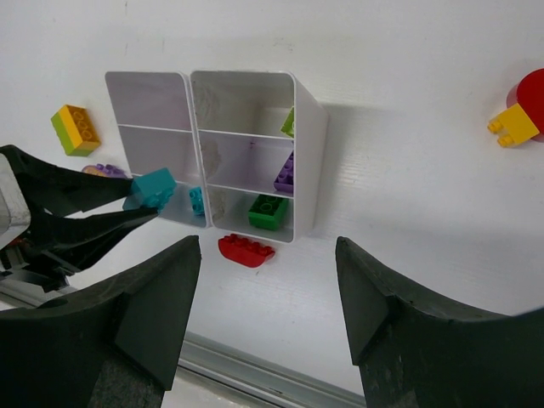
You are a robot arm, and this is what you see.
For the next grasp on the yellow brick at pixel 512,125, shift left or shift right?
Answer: right
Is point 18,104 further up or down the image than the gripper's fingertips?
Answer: up
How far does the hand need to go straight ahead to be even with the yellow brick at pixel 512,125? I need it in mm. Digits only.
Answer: 155
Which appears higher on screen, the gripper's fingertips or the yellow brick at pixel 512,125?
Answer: the yellow brick at pixel 512,125
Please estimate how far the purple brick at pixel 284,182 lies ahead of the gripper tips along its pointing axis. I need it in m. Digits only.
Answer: 0.152
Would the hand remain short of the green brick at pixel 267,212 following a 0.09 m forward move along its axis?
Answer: yep
